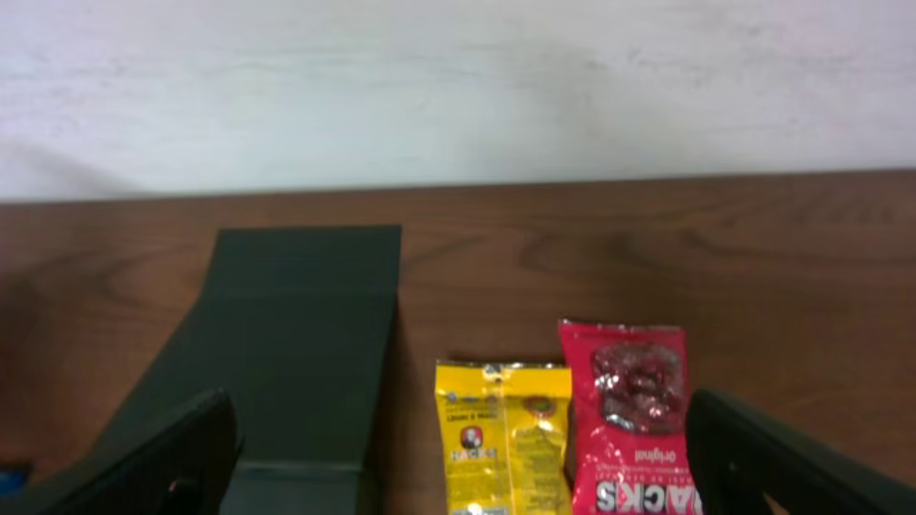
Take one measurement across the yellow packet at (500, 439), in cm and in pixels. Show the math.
Actual size ≈ 9.8 cm
Edge pixels: (442, 439), (566, 439)
Apparent size = 566 - 442 = 124 px
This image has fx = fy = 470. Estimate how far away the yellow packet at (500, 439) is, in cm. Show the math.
Depth = focal length × actual size / apparent size = 470 × 9.8 / 124 = 37.1 cm
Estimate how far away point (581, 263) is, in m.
0.461
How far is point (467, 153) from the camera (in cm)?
50.1
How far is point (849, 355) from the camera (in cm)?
40.3
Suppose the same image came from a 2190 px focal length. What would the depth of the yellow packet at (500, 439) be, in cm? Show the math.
Depth = focal length × actual size / apparent size = 2190 × 9.8 / 124 = 173.1 cm
